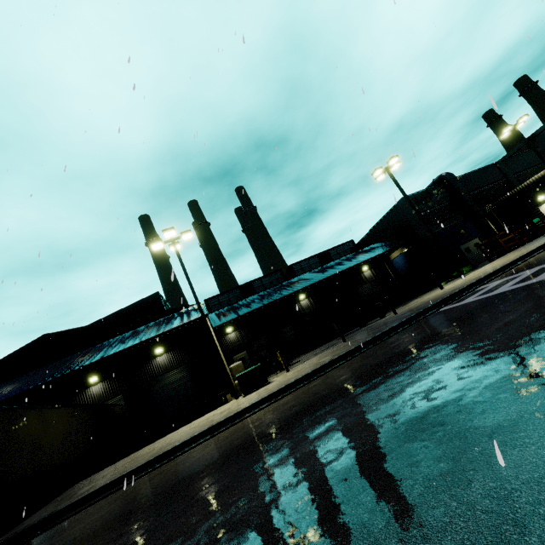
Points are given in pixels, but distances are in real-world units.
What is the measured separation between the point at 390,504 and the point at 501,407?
5.25 ft

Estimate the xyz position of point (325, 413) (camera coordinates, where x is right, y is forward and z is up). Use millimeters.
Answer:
(1083, 5547, -2869)

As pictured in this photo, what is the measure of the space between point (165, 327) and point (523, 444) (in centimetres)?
1918

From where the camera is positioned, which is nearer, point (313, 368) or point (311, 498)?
point (311, 498)

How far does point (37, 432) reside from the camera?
11.4 m

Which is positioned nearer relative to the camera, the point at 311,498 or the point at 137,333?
the point at 311,498

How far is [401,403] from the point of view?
4199 mm

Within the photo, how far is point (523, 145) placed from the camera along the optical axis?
5338 centimetres

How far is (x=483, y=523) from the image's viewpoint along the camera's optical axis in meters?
1.75

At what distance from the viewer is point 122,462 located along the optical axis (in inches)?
460

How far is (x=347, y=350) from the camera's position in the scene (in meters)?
11.1

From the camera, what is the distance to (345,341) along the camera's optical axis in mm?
15664

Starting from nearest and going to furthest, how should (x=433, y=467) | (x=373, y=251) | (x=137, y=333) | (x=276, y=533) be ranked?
(x=433, y=467)
(x=276, y=533)
(x=137, y=333)
(x=373, y=251)

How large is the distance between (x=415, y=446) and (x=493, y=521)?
4.06ft

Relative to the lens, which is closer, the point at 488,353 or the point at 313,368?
the point at 488,353

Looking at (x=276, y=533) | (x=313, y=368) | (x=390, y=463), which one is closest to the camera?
(x=276, y=533)

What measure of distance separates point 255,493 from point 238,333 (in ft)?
87.9

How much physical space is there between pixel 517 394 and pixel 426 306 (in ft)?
37.0

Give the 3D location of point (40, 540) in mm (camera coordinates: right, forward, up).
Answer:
(-5835, 6852, -6734)

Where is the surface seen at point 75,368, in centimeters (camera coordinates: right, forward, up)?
(-1179, 1630, -573)

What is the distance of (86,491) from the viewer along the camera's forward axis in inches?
348

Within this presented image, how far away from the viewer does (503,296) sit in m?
8.05

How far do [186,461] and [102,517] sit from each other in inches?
78.0
